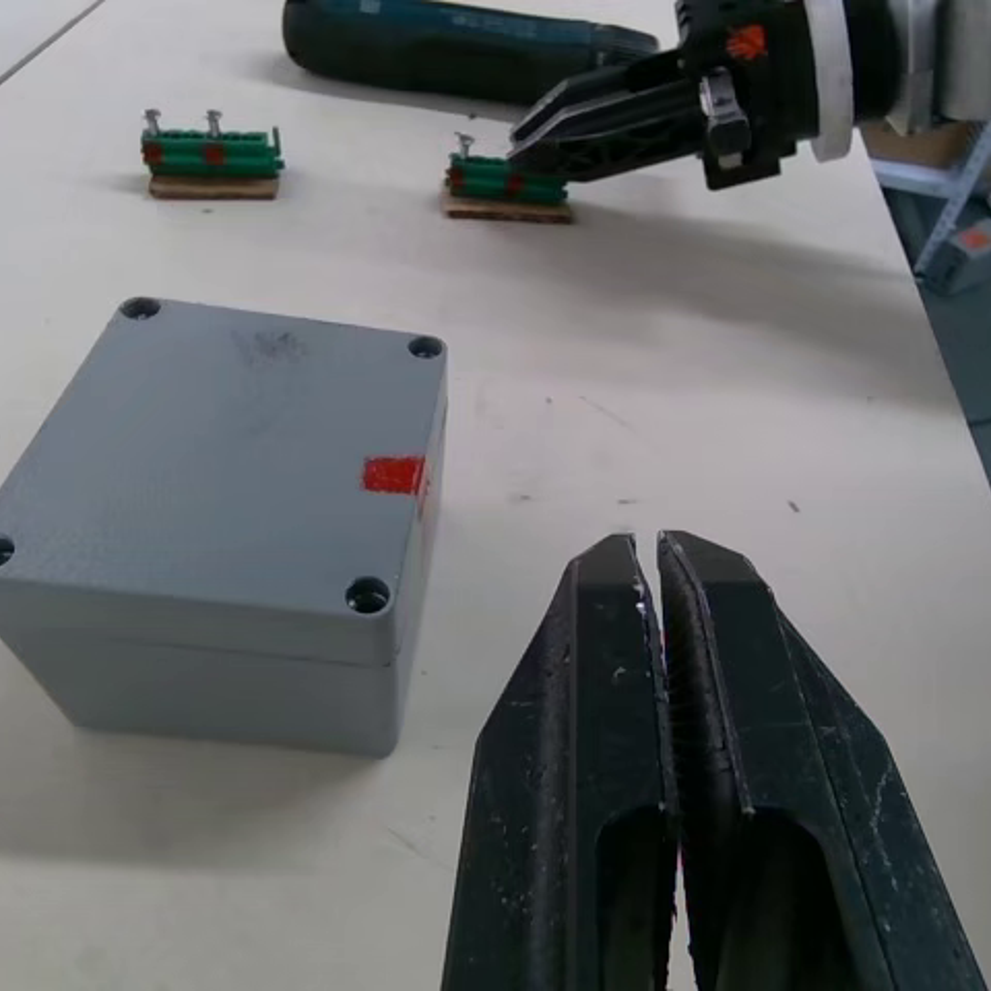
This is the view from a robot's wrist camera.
**Question:** What's the actual width across the lid at 217,444 (mm)?
**Answer:** 71mm

